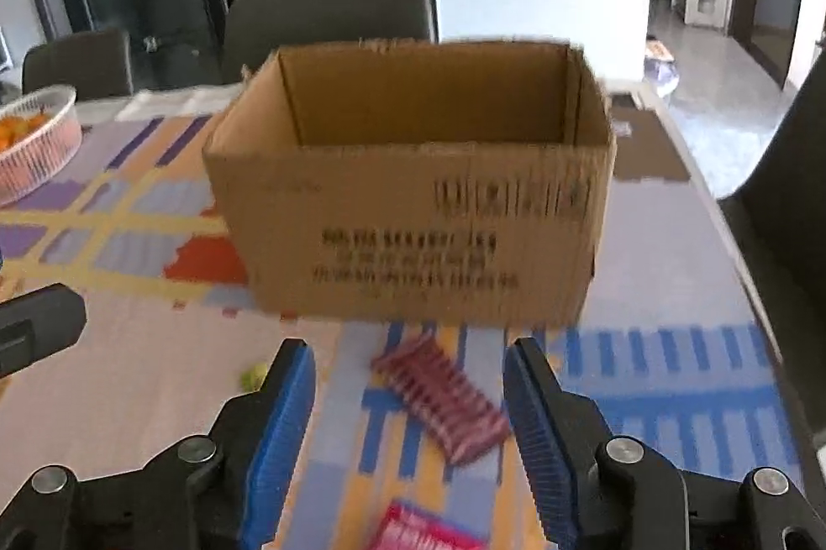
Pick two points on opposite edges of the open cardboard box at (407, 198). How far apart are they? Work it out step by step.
Actual size ≈ 20.4 cm
Edges: (403, 321), (413, 41)
Size in the image = √((413 - 403)² + (321 - 41)²) = 280 px
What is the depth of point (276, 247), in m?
0.322
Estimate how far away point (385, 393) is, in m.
0.317
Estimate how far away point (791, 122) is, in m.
0.619
